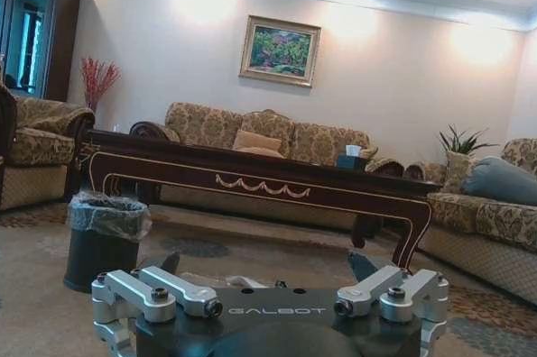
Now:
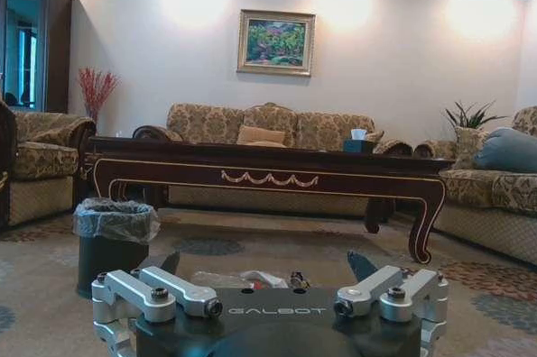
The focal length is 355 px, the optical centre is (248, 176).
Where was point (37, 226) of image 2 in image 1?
[27, 213]
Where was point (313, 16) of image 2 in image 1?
[319, 29]
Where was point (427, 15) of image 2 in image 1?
[429, 39]
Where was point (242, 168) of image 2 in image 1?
[236, 173]
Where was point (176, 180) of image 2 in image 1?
[170, 180]
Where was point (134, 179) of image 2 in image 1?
[129, 175]
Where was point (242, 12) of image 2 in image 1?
[249, 17]
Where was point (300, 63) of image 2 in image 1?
[302, 73]
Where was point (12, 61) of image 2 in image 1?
[15, 44]
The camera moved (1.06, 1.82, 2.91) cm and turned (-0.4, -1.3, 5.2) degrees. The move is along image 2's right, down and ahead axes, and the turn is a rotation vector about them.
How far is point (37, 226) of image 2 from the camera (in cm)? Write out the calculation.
Same point in image 1: (27, 213)
Lens distortion: small
Corrected for the turn = (27, 213) rotated by (0.4, 1.3, -5.2) degrees = (42, 229)
Disparity in x = 42 - 37 = 5 px, too small to triangulate
Estimated depth ≈ 195.2 cm
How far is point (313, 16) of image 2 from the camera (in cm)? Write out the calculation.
Same point in image 1: (319, 29)
Lens distortion: small
Corrected for the turn = (319, 29) rotated by (0.4, 1.3, -5.2) degrees = (314, 19)
Disparity in y = 19 - 16 = 3 px, too small to triangulate
Estimated depth ≈ 370.3 cm
